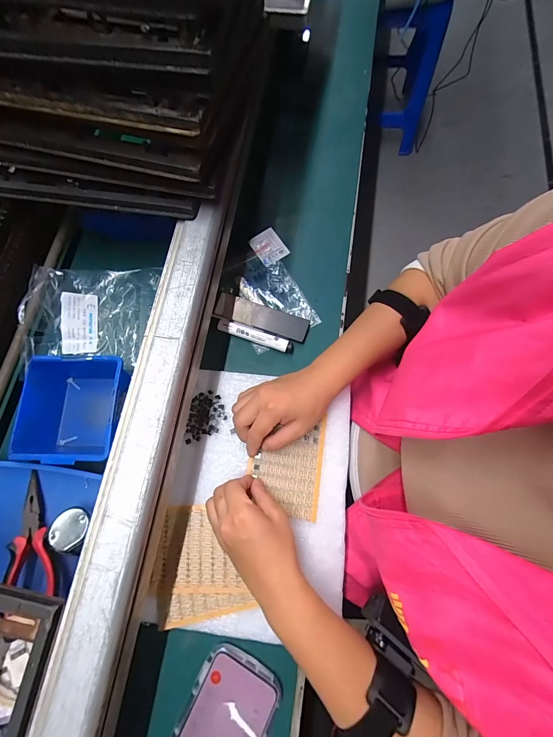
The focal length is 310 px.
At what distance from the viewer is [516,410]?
0.193m

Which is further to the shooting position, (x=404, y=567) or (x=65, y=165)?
(x=65, y=165)

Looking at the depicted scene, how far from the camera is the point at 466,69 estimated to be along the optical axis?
1201 millimetres

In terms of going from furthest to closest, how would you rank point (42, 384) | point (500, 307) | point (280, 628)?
point (42, 384) > point (280, 628) > point (500, 307)

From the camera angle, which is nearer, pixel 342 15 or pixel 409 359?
pixel 409 359

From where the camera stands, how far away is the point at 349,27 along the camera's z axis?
0.553 m

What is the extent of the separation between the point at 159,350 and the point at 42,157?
25.7 cm

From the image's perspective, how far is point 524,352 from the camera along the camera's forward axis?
20.6 cm

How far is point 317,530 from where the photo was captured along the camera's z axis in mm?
358

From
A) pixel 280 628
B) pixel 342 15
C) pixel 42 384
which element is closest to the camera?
pixel 280 628

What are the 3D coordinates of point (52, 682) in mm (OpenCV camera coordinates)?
(-175, 243, 237)

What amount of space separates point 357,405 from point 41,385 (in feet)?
1.368

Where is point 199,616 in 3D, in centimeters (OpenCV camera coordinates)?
(-8.4, 26.5, 33.5)

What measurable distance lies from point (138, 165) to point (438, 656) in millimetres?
478

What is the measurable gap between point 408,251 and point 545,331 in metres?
1.809

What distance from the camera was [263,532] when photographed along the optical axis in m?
0.293

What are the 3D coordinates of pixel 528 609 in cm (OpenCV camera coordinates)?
(12.7, 12.2, 17.0)

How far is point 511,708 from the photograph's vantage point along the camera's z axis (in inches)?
7.39

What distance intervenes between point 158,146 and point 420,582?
43.2cm

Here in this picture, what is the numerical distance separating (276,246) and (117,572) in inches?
16.93

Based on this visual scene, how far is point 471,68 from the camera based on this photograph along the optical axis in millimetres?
1201

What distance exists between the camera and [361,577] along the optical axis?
1.310 feet

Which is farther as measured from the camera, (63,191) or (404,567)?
(63,191)
